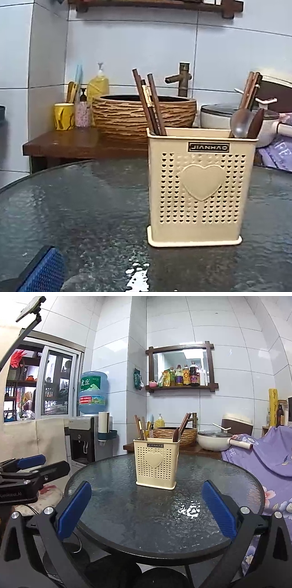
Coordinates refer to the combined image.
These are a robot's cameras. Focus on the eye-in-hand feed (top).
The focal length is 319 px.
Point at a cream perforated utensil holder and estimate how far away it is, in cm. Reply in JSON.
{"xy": [196, 189], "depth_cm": 41.2}
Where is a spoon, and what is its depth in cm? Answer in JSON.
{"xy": [244, 115], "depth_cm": 45.1}
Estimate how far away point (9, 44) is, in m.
0.926
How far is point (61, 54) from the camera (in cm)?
126.8
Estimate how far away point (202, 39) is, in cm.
137.6
